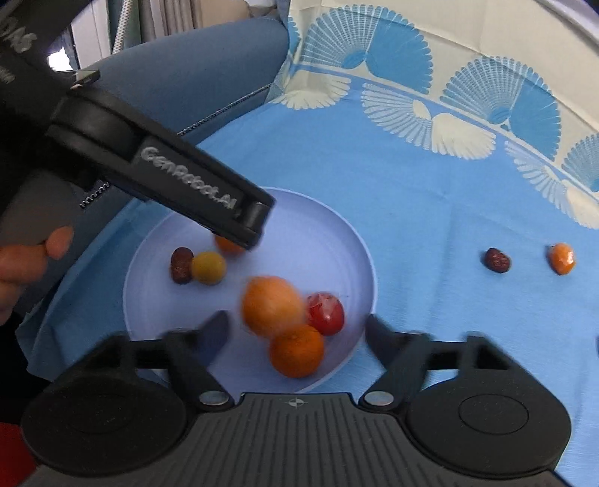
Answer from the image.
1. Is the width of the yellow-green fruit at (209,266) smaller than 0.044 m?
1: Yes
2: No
1
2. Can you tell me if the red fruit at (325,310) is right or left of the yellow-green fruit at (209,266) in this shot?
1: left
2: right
2
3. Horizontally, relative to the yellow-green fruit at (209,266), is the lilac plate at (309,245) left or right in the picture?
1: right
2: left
1
